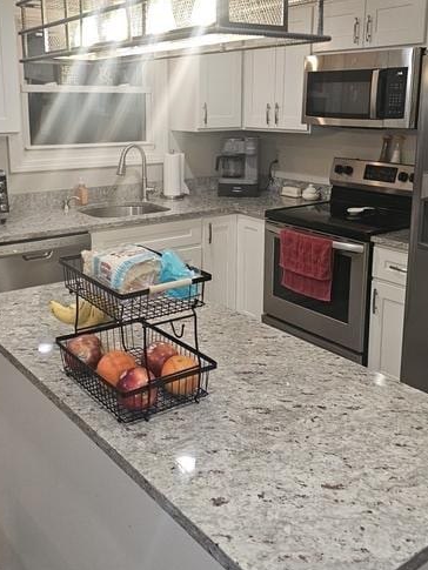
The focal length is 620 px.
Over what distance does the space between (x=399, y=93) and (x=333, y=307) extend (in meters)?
1.21

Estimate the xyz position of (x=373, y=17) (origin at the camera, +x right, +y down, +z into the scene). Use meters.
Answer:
(0.90, -1.52, 3.39)

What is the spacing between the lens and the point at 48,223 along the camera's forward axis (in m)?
3.53

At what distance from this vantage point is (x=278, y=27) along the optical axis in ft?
4.35

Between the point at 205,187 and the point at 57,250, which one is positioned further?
the point at 205,187

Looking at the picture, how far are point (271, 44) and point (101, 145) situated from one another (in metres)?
2.94

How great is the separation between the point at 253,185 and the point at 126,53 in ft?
9.31

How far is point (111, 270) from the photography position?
1.56 meters

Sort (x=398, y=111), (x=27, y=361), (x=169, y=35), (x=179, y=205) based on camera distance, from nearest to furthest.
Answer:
(x=169, y=35)
(x=27, y=361)
(x=398, y=111)
(x=179, y=205)

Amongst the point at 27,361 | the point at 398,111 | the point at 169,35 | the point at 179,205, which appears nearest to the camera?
the point at 169,35

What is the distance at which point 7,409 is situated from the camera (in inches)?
81.1

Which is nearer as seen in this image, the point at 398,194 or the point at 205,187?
the point at 398,194

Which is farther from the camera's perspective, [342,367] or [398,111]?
[398,111]

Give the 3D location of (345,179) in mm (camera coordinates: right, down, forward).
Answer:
(843, -682, 3947)

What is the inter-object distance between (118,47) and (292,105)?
104 inches

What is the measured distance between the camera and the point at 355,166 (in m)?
3.89

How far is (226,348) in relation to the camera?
1.89 m

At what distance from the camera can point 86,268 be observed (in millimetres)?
1701

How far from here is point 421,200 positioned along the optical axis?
2763mm

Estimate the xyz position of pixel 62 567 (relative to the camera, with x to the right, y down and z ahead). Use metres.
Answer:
(-0.43, 0.79, 1.83)

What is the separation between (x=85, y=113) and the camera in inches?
164

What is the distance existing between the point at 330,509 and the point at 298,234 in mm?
2556

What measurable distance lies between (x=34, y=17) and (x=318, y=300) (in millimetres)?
2406
